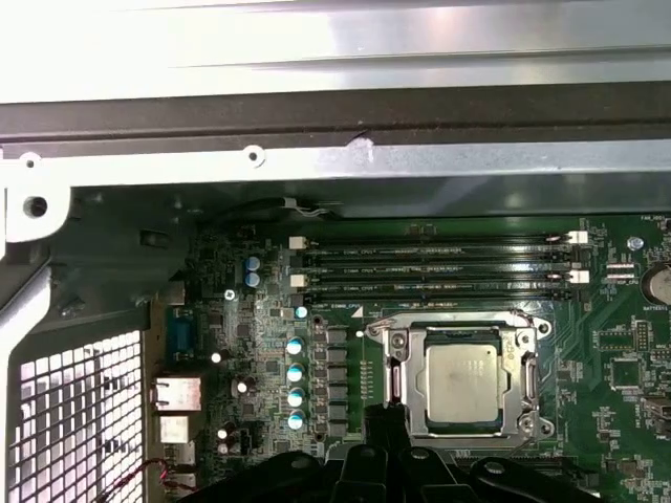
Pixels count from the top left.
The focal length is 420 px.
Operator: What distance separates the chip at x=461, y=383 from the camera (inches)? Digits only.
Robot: 9
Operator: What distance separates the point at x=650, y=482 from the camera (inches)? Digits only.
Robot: 9
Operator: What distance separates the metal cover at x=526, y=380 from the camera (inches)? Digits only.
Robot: 9
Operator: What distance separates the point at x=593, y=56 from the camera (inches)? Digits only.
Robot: 10
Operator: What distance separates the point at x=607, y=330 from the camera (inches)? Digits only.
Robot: 9
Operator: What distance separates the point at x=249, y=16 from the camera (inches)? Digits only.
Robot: 10
